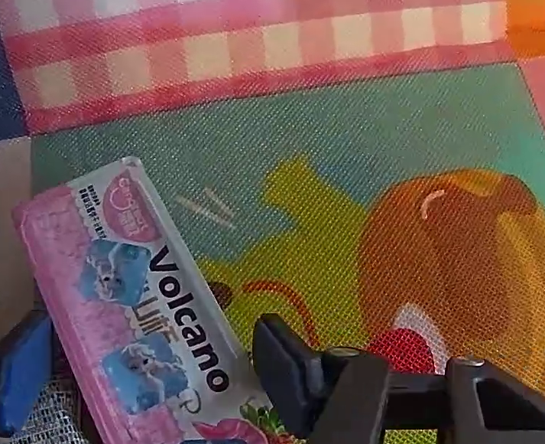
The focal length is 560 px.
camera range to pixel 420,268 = 187 millimeters.
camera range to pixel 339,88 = 212 millimeters.
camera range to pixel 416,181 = 199 millimeters.
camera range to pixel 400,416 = 92 millimeters.
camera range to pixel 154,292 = 159 millimeters.
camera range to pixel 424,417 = 90 millimeters.
